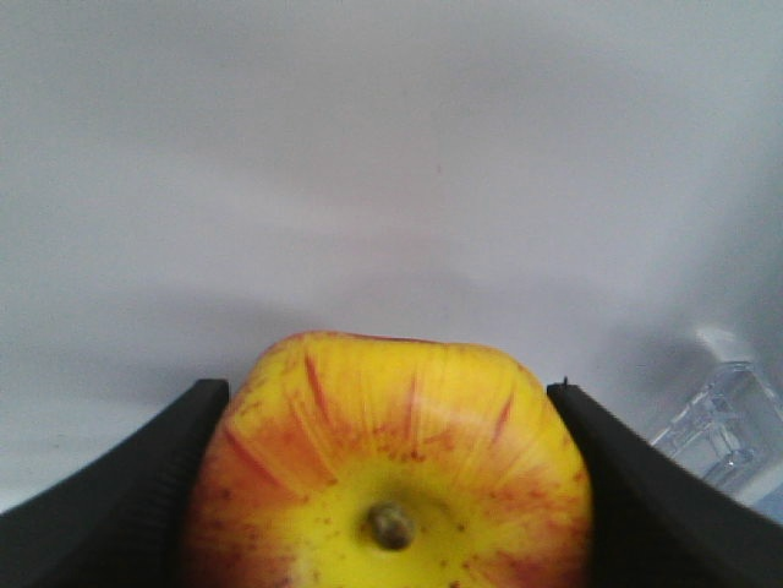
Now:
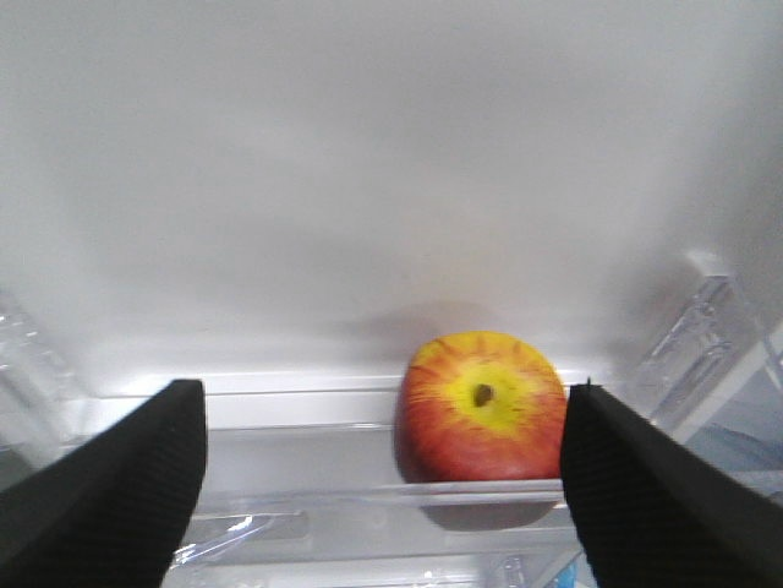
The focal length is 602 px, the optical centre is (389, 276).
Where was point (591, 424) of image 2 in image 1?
on the gripper
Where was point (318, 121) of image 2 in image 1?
[201, 180]
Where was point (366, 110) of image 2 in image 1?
[271, 165]
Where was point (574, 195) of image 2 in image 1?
[561, 269]
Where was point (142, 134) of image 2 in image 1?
out of view
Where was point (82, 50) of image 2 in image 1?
out of view
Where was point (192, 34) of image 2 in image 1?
out of view
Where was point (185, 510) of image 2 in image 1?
on the gripper
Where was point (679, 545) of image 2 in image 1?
on the gripper
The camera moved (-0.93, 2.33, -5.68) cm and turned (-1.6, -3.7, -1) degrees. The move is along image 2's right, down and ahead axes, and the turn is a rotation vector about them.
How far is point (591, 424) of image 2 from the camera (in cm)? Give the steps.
Same point in image 1: it moves with the camera, so can't triangulate
Depth ≈ 10.4 cm
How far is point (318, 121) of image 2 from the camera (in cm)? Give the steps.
Same point in image 1: (201, 180)
Lens distortion: small
Corrected for the turn = (201, 180) rotated by (1.6, 3.7, 1) degrees = (244, 162)
Shift in x = 244 - 318 = -74 px
Pixels from centre = 244 - 389 = -145 px
Depth = (focal length × move right - pixels from centre × move ahead) / shift = (602 × (-0.93) - (-145) × (-5.68)) / (-74) = (-559.86 - 823.6) / (-74) = -1383.46 / (-74) = 18.7 cm
